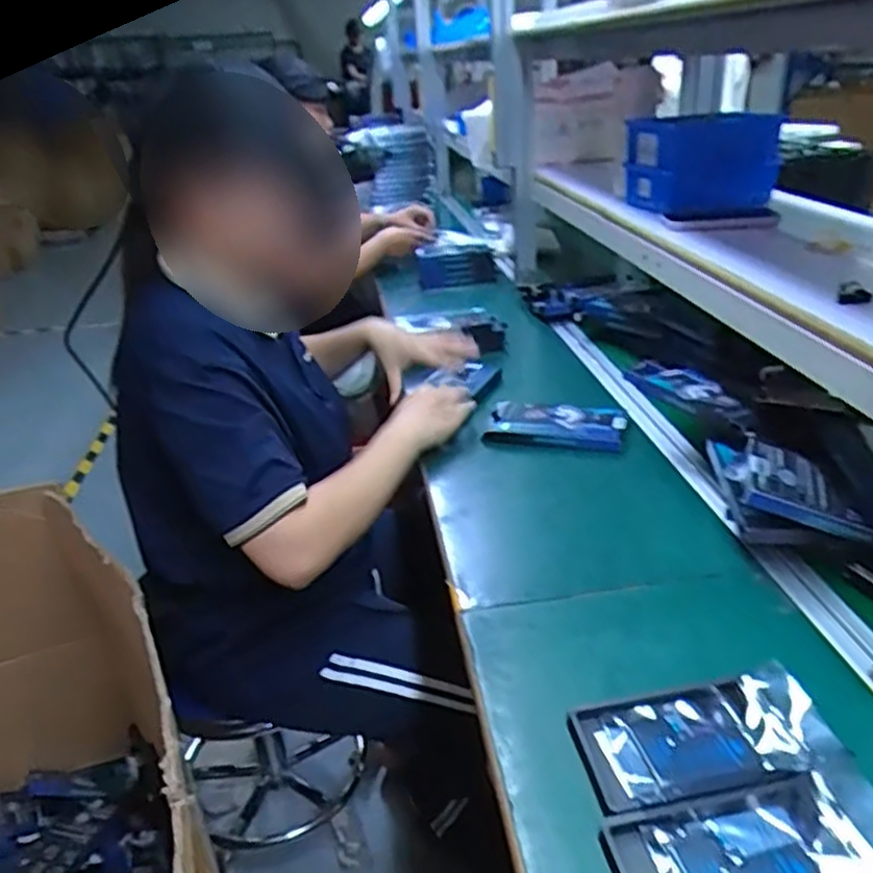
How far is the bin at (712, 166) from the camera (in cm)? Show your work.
Edges: (624, 164), (780, 164)
True span ≈ 23.3 cm
Span in the image = 780 - 624 = 156 px
Focal length ≈ 760 px
Depth = focal length * true span / span in the image = 760 * 23.3 / 156 = 113.5 cm
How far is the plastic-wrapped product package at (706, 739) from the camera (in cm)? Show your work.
Edges: (583, 766), (817, 711)
True span ≈ 17.4 cm
Span in the image = sqrt((817 - 583)^2 + (766 - 711)^2) = 240 px
Depth = focal length * true span / span in the image = 760 * 17.4 / 240 = 55.1 cm
